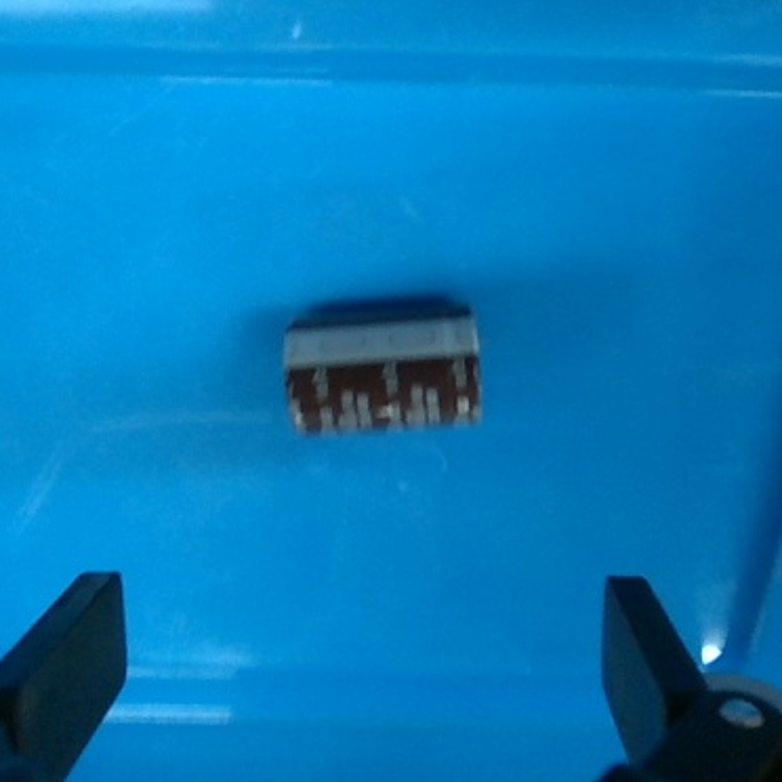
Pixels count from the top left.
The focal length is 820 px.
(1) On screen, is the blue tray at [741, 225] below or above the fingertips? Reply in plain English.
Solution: In the photo, the blue tray at [741, 225] is above the fingertips.
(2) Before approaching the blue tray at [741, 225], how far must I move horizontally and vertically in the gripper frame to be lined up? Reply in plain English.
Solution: You'd move 94 mm to the right and 81 mm up.
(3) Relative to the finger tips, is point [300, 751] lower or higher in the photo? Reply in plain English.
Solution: Point [300, 751] is lower in the photo.
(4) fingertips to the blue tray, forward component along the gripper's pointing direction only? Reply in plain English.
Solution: 52 mm from the fingertips.
